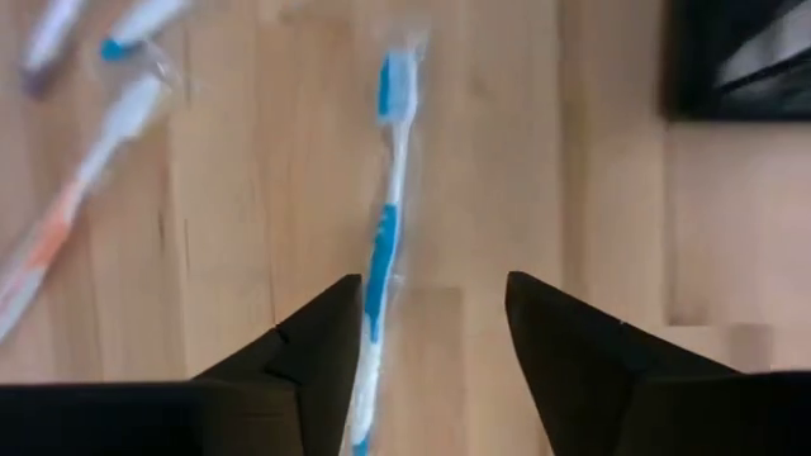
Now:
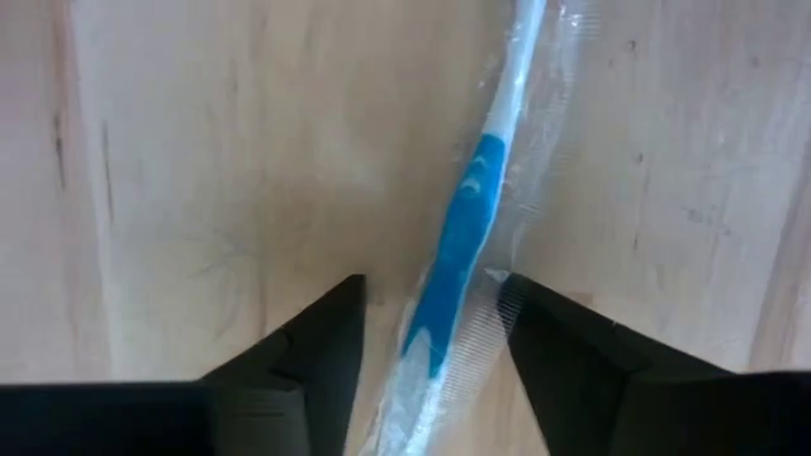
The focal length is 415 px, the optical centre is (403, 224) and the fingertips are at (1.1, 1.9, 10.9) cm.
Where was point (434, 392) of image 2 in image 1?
[375, 350]
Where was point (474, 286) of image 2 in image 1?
[390, 285]
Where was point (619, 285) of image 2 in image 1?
[474, 277]
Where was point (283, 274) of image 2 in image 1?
[284, 292]
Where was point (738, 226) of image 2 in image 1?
[523, 231]
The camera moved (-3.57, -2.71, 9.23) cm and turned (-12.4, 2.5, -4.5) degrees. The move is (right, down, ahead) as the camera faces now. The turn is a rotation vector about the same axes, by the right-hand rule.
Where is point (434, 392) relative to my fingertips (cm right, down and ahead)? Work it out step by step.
Match in image 1: (375, 350)
Lens distortion: small
With the camera's turn undone = (375, 350) rotated by (12.4, -2.5, 4.5) degrees = (352, 254)
Parallax in y = 254 - 392 = -138 px
Pixels from centre = 254 - 224 = 30 px
Depth = (focal length · move down - pixels from centre · move ahead) / parallax = (415 · (-2.71) - 30 · 9.23) / (-138) = (-1124.65 - 276.9) / (-138) = -1401.55 / (-138) = 10.2 cm
Right of the camera = (x - centre x) · depth / focal length = (434 - 403) · 10.2 / 415 = 0.8 cm
Down from the camera = (y - centre y) · depth / focal length = (392 - 224) · 10.2 / 415 = 4.1 cm
From the fingertips = (right, down, depth) - fingertips = (0.8, 4.1, 10.2) - (1.1, 1.9, 10.9) = (-0.3, 2.2, -0.7) cm
Is that point where the fingertips would close? no
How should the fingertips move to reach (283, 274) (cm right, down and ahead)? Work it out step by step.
Match in image 1: (284, 292)
Lens distortion: small
With the camera's turn undone = (284, 292) rotated by (12.4, -2.5, 4.5) degrees = (264, 192)
Parallax in y = 192 - 274 = -82 px
Pixels from centre = 192 - 224 = -32 px
Depth = (focal length · move down - pixels from centre · move ahead) / parallax = (415 · (-2.71) - (-32) · 9.23) / (-82) = (-1124.65 - (-295.36)) / (-82) = -829.29 / (-82) = 10.1 cm
Right of the camera = (x - centre x) · depth / focal length = (283 - 403) · 10.1 / 415 = -2.9 cm
Down from the camera = (y - centre y) · depth / focal length = (274 - 224) · 10.1 / 415 = 1.2 cm
From the fingertips = (right, down, depth) - fingertips = (-2.9, 1.2, 10.1) - (1.1, 1.9, 10.9) = (-4.0, -0.7, -0.8) cm
Is that point where the fingertips would close? maybe
